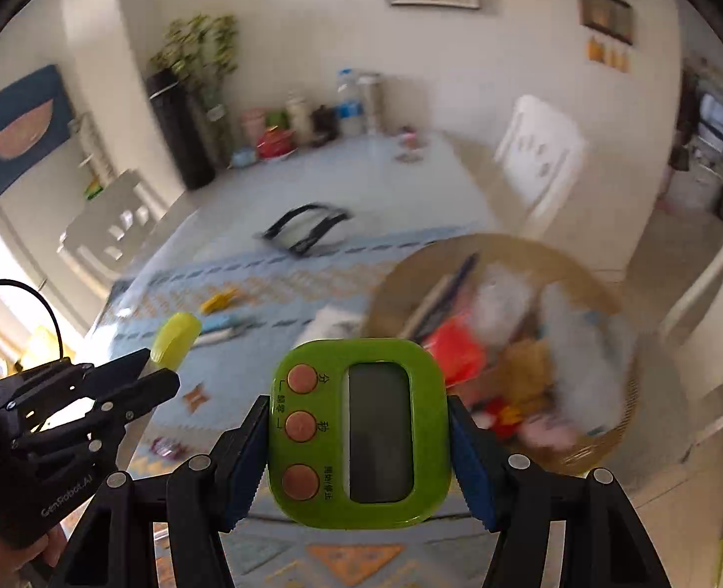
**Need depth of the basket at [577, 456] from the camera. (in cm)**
16.6 cm, roughly.

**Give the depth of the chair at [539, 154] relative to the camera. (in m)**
Somewhere near 0.565 m.

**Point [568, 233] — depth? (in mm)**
Close to 1073 mm.

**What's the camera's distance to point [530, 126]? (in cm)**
60.3 cm from the camera.

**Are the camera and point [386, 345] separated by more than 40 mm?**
Yes.

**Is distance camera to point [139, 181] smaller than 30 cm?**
No.

